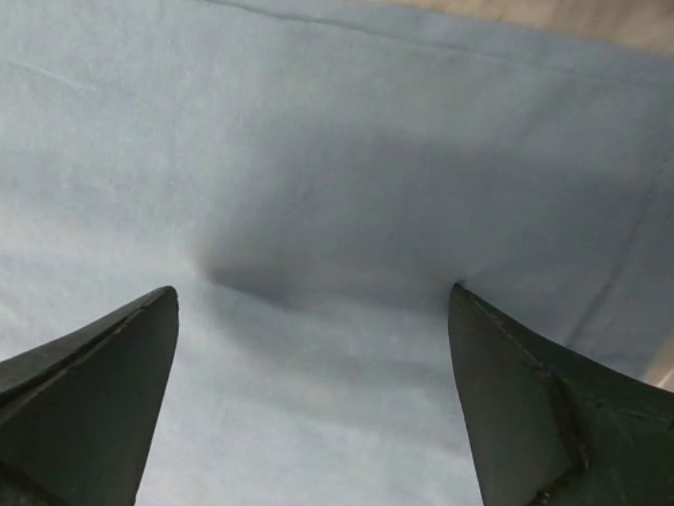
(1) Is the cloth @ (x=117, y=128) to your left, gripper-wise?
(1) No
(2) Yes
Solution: 2
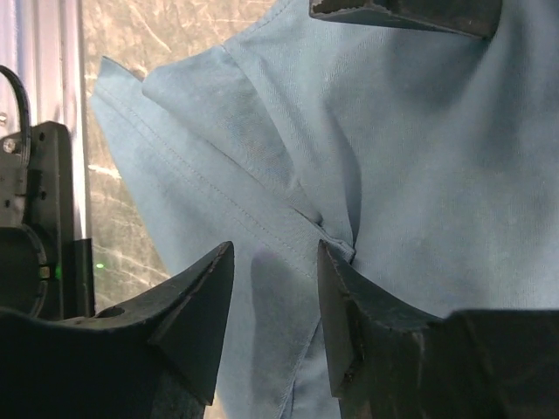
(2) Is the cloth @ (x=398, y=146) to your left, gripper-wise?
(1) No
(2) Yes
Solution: 1
